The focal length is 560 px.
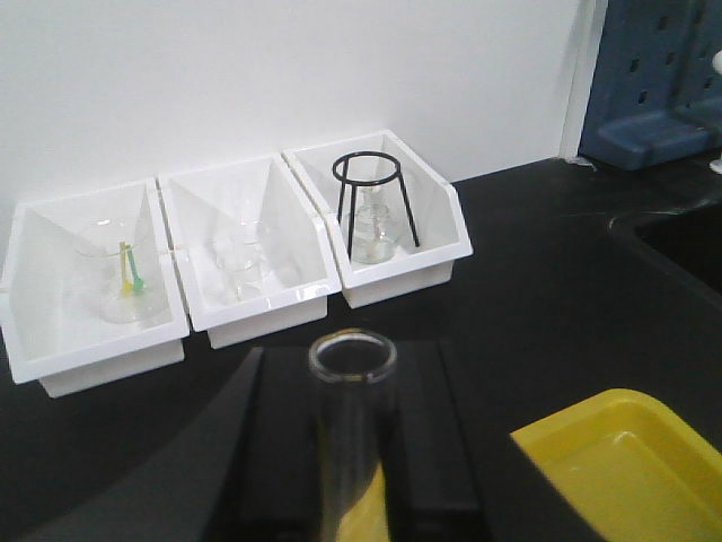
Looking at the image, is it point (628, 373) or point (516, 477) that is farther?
point (628, 373)

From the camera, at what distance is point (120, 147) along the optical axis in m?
0.659

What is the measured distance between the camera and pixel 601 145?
2.859 feet

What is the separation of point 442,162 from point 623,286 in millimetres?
315

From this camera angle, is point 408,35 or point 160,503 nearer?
point 160,503

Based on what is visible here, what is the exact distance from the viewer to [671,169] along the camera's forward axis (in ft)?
2.821

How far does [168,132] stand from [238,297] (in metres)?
0.216

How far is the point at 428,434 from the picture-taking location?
0.087 meters

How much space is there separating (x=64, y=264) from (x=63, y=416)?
7.69 inches

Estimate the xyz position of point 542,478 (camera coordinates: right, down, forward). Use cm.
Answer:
(2.6, 3.2, 7.7)

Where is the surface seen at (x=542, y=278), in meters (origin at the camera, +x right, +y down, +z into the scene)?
(0.233, 0.038, 0.673)

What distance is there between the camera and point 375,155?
68.3 centimetres

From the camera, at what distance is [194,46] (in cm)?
62.9

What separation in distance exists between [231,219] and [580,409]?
0.478 metres

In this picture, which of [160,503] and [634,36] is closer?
[160,503]

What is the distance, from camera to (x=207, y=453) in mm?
79

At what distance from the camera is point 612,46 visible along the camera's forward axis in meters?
0.811

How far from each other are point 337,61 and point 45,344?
1.517 feet

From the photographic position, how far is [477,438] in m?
0.084

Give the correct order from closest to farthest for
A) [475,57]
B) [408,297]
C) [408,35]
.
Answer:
[408,297] < [408,35] < [475,57]

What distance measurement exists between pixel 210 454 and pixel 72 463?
50.5cm

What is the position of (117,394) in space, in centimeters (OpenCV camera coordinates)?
(-23.1, 14.8, 56.0)

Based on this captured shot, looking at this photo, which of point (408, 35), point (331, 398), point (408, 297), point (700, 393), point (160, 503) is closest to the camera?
point (160, 503)
